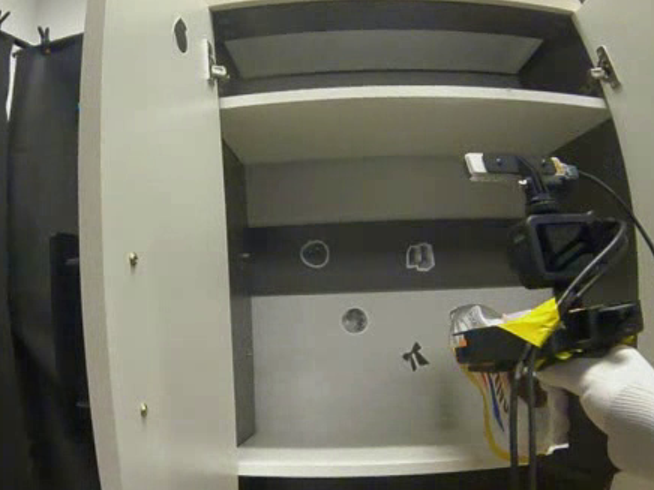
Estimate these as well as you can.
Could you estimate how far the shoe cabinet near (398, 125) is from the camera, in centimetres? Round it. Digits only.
58

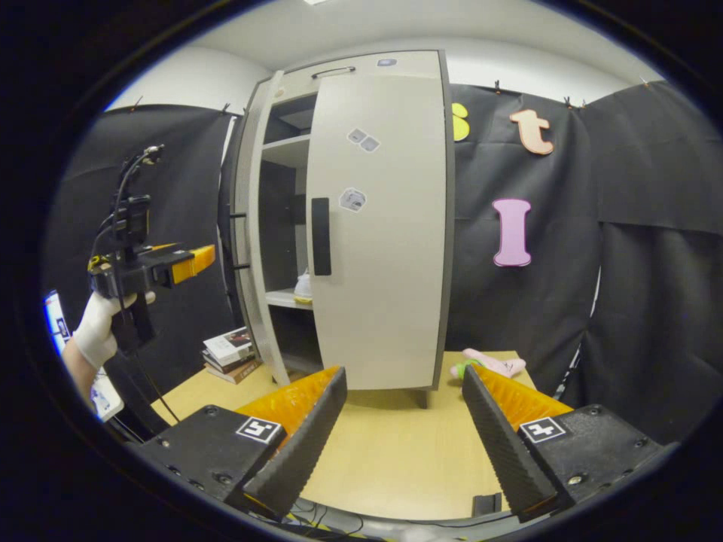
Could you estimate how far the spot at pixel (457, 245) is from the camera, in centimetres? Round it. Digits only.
90

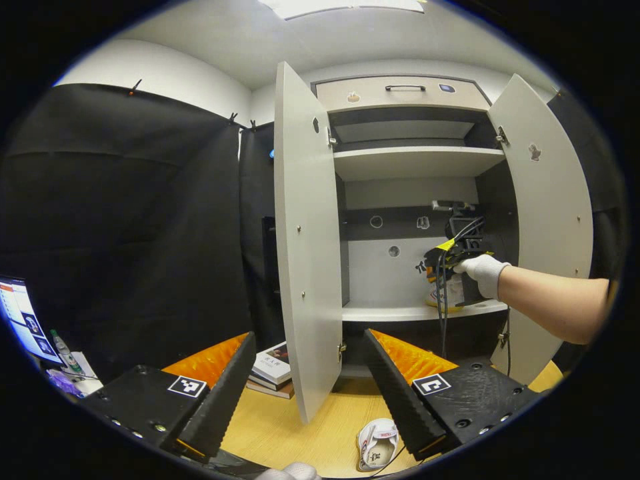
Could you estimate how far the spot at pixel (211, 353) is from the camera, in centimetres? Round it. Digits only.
10

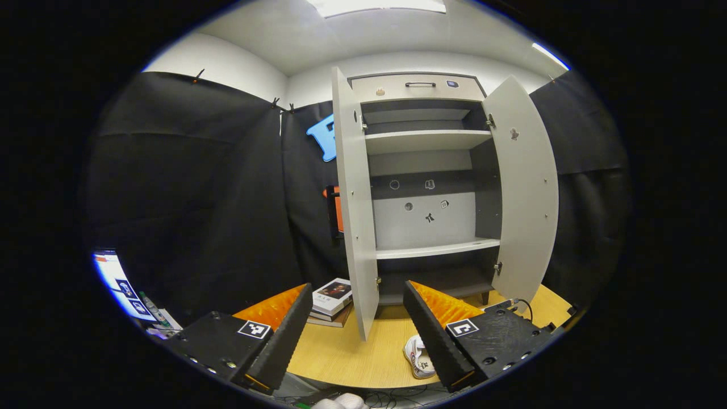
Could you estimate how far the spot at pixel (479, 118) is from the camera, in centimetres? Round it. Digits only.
51

